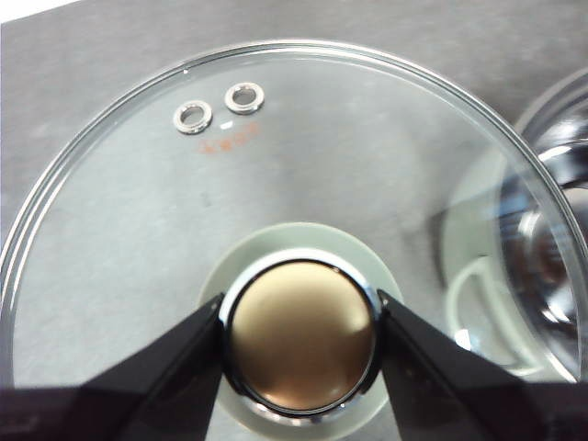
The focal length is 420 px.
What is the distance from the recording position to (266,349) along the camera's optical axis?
0.319 ft

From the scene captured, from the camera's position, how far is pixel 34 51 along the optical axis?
50.5 cm

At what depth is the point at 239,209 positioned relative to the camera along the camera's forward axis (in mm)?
429

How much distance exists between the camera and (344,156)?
433mm

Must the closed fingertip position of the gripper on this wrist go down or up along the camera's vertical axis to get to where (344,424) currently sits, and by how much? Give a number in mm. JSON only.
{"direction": "down", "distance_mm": 24}

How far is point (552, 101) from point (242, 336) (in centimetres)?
30.6

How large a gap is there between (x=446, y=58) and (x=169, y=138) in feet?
1.016

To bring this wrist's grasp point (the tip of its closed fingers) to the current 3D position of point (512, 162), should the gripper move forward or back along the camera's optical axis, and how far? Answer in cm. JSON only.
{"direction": "forward", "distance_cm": 4.5}

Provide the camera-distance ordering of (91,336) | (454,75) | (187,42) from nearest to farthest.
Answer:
(91,336)
(454,75)
(187,42)

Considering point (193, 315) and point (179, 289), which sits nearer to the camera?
point (193, 315)

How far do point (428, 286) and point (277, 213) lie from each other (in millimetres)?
162

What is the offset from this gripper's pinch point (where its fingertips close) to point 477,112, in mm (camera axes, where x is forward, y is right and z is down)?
(48, 76, -74)

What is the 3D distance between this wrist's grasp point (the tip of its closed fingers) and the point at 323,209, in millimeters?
291

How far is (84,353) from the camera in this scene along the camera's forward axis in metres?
0.404

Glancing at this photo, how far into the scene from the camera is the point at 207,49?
484 millimetres

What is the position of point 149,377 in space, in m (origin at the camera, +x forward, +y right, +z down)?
(0.066, -0.024, 0.024)

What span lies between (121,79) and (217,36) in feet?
0.396

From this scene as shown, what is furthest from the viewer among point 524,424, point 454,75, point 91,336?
point 454,75

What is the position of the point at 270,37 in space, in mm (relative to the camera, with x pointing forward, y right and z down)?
(479, -35, -211)

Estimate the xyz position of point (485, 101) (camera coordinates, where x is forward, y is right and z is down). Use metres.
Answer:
(0.429, 0.189, -0.122)

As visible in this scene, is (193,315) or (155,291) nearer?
(193,315)

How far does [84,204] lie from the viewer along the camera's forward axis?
0.446 meters

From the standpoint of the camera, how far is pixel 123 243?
43.0cm

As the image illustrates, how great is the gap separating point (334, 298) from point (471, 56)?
43.0 centimetres

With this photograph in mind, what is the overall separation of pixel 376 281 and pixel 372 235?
0.981ft

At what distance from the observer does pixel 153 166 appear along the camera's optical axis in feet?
1.477
